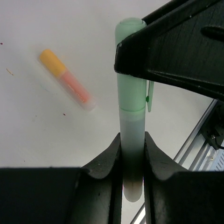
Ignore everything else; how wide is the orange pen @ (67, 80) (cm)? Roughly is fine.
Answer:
It measures about 2 centimeters.
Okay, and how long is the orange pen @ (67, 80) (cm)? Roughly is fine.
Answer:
My estimate is 12 centimeters.
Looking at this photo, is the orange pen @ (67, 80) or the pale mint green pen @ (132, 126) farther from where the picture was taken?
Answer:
The orange pen, it's more distant.
